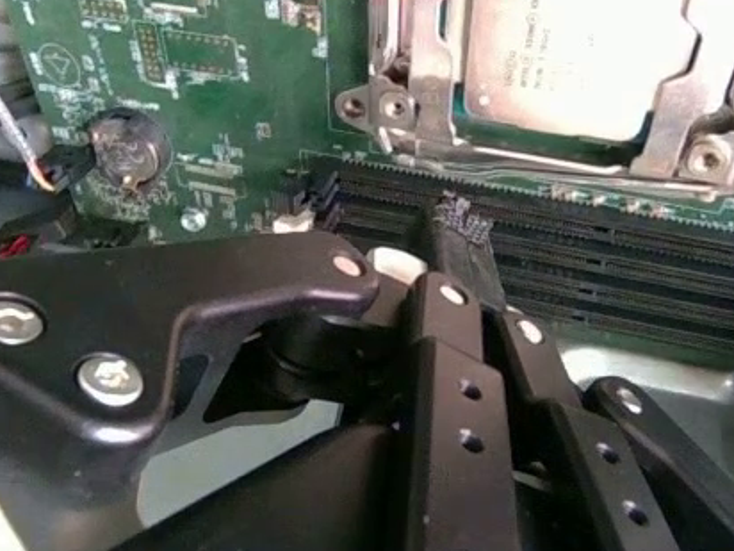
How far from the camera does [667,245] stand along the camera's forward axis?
0.168 metres

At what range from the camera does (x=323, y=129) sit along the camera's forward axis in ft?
0.594

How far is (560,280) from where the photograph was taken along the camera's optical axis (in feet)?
0.611

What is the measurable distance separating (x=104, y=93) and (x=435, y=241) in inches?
4.36

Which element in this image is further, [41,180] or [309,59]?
[41,180]

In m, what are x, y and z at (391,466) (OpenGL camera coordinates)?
(0.003, -0.023, -0.083)

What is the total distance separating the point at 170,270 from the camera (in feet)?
0.304

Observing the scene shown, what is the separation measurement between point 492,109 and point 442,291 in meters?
0.054

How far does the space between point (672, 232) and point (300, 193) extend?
0.091 m

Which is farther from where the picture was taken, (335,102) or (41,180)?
(41,180)

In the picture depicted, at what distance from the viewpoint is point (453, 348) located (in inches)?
4.00

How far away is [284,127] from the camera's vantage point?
184 millimetres

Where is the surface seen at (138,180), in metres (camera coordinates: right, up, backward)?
(-0.066, 0.027, -0.205)

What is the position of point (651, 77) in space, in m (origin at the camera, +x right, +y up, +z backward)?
(0.057, 0.040, -0.139)

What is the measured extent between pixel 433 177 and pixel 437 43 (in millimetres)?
38

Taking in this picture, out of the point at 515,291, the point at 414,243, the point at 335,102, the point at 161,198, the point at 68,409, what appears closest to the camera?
the point at 68,409

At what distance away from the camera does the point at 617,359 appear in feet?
0.652

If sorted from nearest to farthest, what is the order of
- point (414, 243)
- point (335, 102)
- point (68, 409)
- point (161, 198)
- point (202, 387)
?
point (68, 409) < point (202, 387) < point (414, 243) < point (335, 102) < point (161, 198)

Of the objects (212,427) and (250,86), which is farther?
(250,86)

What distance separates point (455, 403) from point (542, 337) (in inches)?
1.76

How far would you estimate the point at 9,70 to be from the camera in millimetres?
221

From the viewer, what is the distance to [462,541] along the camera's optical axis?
6.7 cm

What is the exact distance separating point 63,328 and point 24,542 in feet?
0.071
